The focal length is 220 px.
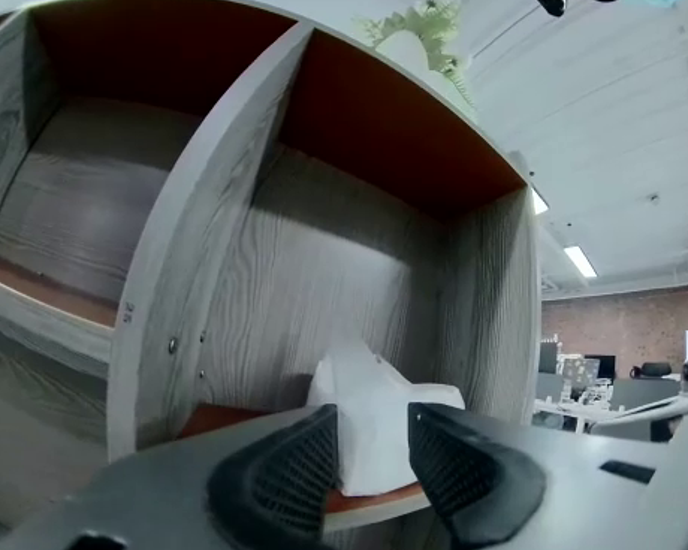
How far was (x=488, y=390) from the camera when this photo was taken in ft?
0.555

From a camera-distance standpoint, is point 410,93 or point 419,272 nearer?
point 410,93

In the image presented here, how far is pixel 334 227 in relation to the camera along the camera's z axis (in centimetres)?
23.8

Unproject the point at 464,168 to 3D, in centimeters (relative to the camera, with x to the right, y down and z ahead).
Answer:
(11.8, -11.1, 19.9)

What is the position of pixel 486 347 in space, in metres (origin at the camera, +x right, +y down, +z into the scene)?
(0.140, 0.070, 0.187)

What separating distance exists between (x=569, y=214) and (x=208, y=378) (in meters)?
3.362

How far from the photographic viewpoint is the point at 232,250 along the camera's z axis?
0.640 ft

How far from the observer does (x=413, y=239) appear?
0.275 metres

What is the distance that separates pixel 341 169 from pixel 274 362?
21.6cm

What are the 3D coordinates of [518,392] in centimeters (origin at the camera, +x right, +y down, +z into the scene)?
(14.7, 9.9, 14.2)

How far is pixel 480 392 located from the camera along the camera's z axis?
176 millimetres

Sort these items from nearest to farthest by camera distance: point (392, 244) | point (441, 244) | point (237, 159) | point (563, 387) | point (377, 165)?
point (237, 159) < point (377, 165) < point (392, 244) < point (441, 244) < point (563, 387)

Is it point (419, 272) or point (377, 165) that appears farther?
point (419, 272)

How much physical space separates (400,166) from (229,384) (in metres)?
0.267

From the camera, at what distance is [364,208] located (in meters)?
0.256

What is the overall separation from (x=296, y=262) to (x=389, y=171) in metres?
0.140

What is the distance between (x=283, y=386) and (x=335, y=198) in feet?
0.650

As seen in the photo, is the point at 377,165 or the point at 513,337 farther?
the point at 377,165

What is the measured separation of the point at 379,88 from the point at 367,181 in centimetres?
11.7

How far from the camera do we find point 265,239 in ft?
0.687

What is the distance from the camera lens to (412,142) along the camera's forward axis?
0.192 metres

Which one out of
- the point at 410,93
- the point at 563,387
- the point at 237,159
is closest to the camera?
the point at 237,159

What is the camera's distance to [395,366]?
0.233m
